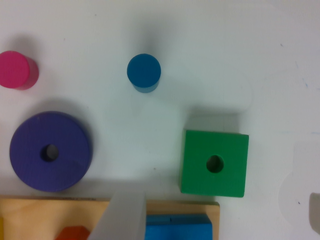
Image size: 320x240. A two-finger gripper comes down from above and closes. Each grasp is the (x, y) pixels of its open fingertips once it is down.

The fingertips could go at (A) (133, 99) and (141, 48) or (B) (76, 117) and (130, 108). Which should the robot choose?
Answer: A

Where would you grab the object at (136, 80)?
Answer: [[117, 79], [170, 71]]

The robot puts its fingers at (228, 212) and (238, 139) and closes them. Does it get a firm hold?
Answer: No

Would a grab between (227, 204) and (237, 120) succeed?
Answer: Yes

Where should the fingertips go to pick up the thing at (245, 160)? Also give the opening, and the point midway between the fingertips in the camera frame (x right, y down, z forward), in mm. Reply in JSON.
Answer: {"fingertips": [[169, 157], [251, 163]], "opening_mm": 84, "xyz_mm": [51, 42, 313]}

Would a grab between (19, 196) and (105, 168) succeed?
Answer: No

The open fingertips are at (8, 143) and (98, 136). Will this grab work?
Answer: Yes

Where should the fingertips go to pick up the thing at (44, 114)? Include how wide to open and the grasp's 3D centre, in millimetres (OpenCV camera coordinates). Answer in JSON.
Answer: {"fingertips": [[17, 178], [93, 129]], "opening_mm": 90, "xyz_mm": [-106, 34, 311]}

